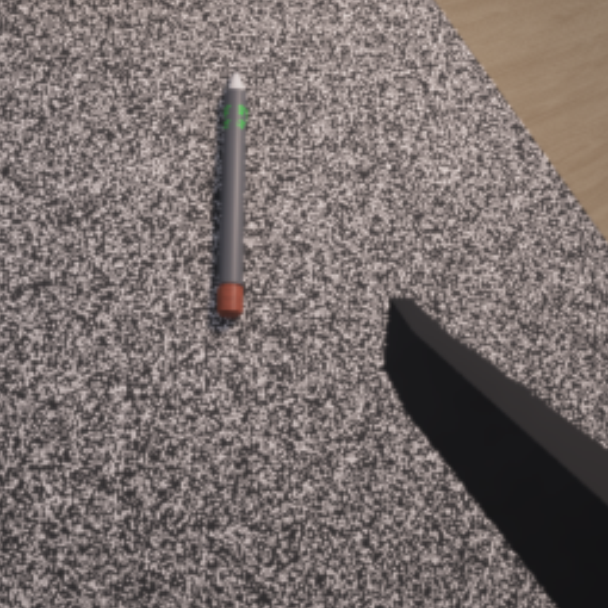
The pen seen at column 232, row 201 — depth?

26.6 centimeters.

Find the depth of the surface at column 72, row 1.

27.4 centimeters.

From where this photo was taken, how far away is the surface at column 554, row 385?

31.6 centimeters.

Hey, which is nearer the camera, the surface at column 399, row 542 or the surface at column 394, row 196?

The surface at column 399, row 542.

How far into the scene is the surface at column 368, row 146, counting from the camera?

31.6 centimeters.

